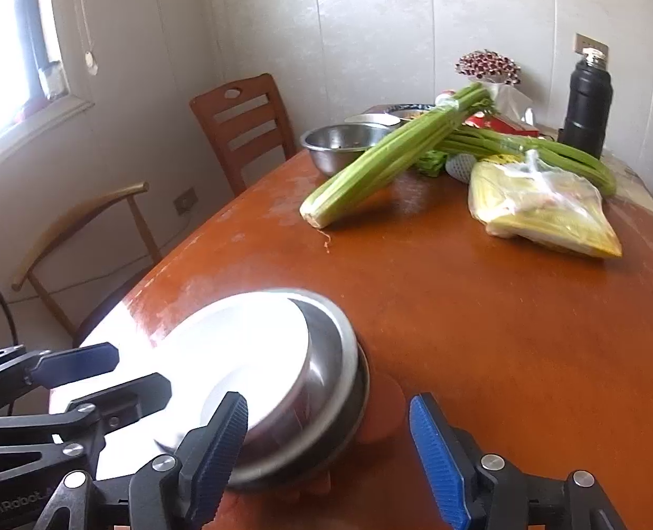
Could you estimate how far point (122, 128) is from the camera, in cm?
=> About 86.0 centimetres.
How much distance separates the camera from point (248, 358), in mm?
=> Point (248, 358) sits about 189 millimetres away.
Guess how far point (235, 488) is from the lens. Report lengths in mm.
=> Depth: 123 millimetres.
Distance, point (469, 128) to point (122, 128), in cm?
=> It's about 100.8 centimetres.
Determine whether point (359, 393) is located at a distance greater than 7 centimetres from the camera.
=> yes
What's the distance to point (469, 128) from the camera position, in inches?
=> Depth: 18.2 inches.
